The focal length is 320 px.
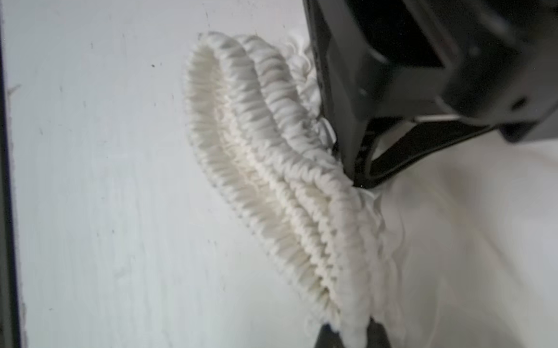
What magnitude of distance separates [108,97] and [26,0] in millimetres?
56

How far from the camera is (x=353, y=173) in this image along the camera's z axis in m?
0.110

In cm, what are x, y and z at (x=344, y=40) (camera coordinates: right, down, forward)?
(1.4, -2.7, 6.7)

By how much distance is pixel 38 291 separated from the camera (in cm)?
13.9

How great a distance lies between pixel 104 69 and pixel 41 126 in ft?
0.103

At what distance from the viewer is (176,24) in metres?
0.164

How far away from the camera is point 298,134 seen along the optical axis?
11.2 cm

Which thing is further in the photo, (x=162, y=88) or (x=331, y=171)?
(x=162, y=88)

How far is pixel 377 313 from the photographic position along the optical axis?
12.0 cm

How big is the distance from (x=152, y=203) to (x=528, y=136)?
0.135 m

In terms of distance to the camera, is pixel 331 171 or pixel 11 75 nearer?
pixel 331 171

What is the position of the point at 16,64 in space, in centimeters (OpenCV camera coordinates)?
(-10.6, -4.3, 15.8)

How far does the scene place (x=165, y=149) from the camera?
151 millimetres

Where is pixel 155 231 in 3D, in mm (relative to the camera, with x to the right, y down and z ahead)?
(-47, 21, 144)

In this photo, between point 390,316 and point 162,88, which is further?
point 162,88

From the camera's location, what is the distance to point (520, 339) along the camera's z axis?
0.133 meters

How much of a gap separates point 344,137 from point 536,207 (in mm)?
131

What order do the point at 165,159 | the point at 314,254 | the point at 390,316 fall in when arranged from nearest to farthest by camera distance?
the point at 314,254
the point at 390,316
the point at 165,159

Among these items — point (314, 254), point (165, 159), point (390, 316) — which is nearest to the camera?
point (314, 254)

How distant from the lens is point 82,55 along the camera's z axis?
15.9cm

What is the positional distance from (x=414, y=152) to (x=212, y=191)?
8.6 centimetres

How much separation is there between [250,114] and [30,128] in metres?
0.095

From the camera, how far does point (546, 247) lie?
148 mm
